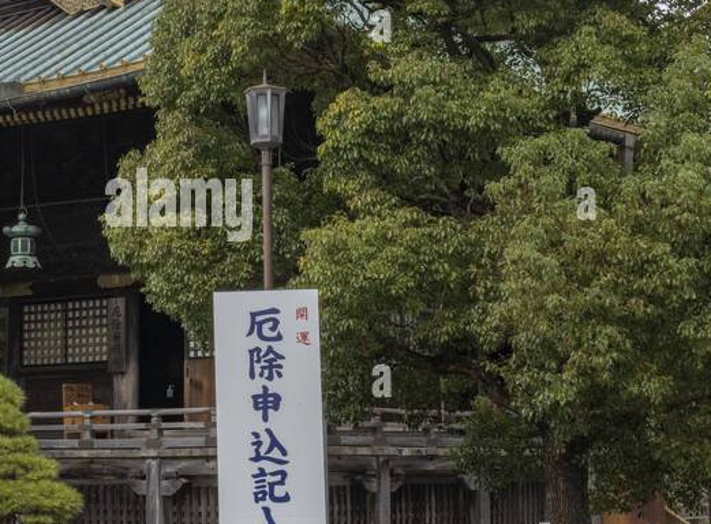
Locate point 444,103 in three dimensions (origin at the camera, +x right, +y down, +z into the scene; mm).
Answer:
(710, -1289, 12386)

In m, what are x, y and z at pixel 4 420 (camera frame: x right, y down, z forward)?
(-3.70, 1.69, 15.63)

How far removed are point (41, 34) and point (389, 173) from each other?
31.8 feet

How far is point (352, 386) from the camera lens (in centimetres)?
1342

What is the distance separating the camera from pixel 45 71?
1896 centimetres

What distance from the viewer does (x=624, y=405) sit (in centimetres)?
1236

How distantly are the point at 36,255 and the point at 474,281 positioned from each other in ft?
33.6

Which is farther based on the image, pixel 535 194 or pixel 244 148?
pixel 244 148

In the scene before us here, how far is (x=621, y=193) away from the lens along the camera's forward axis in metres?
11.8

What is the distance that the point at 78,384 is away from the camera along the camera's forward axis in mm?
22961

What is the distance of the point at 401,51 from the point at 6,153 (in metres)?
9.99

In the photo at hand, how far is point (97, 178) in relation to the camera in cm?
2082

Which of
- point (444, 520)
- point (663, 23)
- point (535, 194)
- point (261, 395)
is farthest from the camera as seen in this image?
point (444, 520)

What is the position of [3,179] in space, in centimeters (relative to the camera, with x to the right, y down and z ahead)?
(-511, -121, 2151)

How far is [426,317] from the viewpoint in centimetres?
1321

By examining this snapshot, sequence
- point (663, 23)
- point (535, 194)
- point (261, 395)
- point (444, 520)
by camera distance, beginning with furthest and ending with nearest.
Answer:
point (444, 520)
point (663, 23)
point (535, 194)
point (261, 395)

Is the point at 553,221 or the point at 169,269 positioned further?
the point at 169,269

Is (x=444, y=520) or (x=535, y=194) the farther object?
(x=444, y=520)

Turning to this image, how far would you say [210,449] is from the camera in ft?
61.9

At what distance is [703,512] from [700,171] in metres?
14.9

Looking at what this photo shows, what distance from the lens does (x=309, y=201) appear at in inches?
549

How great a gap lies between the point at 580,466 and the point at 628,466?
0.42m

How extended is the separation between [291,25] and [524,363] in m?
3.51
